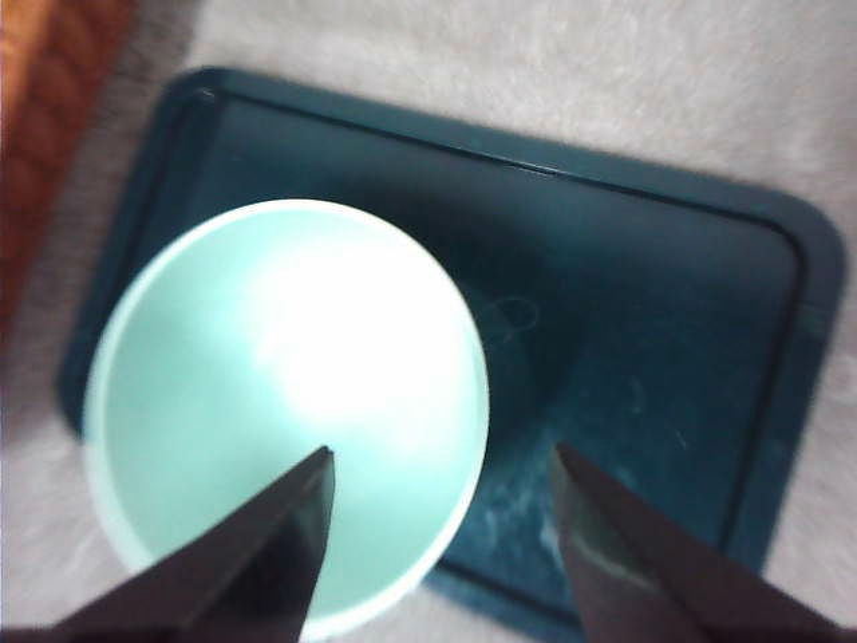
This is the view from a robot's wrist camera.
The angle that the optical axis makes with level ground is 75°.
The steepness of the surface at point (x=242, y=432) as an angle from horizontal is 52°.
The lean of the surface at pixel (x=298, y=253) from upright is 19°.
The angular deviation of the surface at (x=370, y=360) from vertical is 81°.
